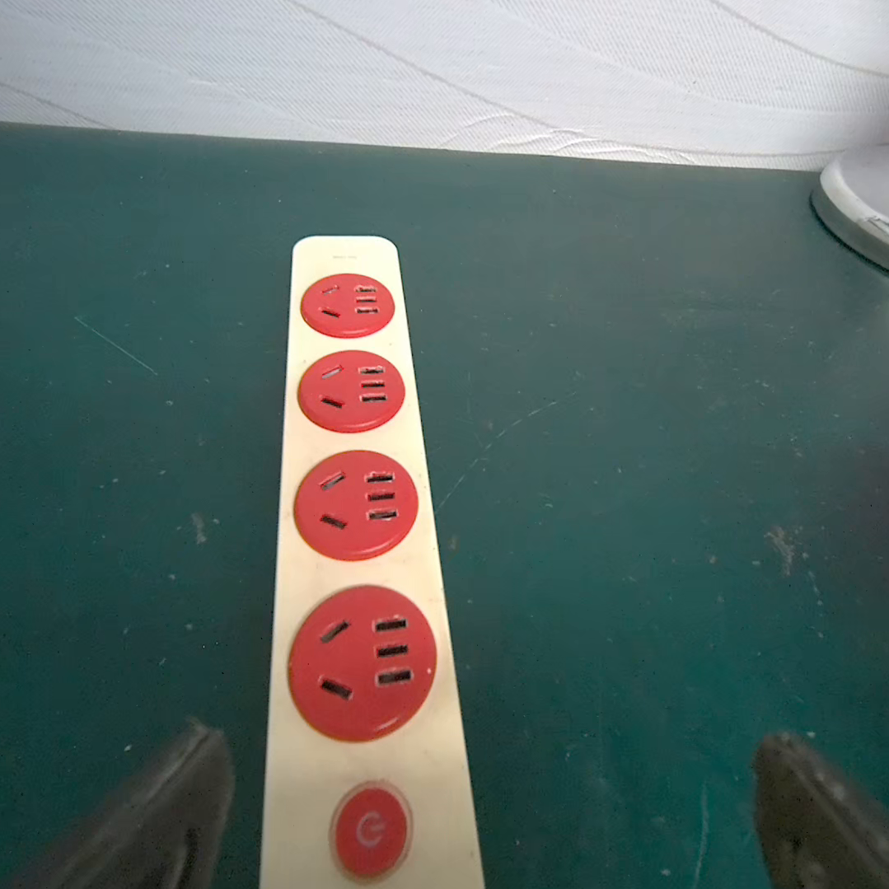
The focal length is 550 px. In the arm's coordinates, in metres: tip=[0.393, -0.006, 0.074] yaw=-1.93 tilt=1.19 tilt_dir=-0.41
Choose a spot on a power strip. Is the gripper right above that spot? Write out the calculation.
Power strip: pixel (371, 872)
Spot straight below the gripper: (477, 802)
Gap right in the picture ≈ -0.020 m
Gap up in the picture ≈ -0.012 m
Picture right, in the arm's axes = (cos(yaw), sin(yaw)) = (cos(-1.93), sin(-1.93)) = (-0.352, -0.936)
Picture up, in the arm's axes = (-sin(yaw), cos(yaw)) = (0.936, -0.352)
Move = gap right × picture right + gap up × picture up = -0.020 × (-0.352, -0.936) + (-0.012) × (0.936, -0.352) = (-0.004, 0.023) m
New position = tip + move = (0.393, -0.006) + (-0.004, 0.023) = (0.389, 0.017) m
Distance to move = √((-0.004)² + 0.023²) = 0.023 m
Lined up (within 0.02 m)? 0.023 ≥ 0.02, so no
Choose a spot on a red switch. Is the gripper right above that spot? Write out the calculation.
Red switch: pixel (371, 824)
Spot straight below the gripper: (477, 802)
Gap right in the picture ≈ -0.021 m
Gap up in the picture ≈ -0.004 m
Picture right, in the arm's axes = (cos(yaw), sin(yaw)) = (cos(-1.93), sin(-1.93)) = (-0.352, -0.936)
Picture up, in the arm's axes = (-sin(yaw), cos(yaw)) = (0.936, -0.352)
Move = gap right × picture right + gap up × picture up = -0.021 × (-0.352, -0.936) + (-0.004) × (0.936, -0.352) = (0.004, 0.021) m
New position = tip + move = (0.393, -0.006) + (0.004, 0.021) = (0.397, 0.015) m
Distance to move = √(0.004² + 0.021²) = 0.021 m
Lined up (within 0.02 m)? 0.021 ≥ 0.02, so no
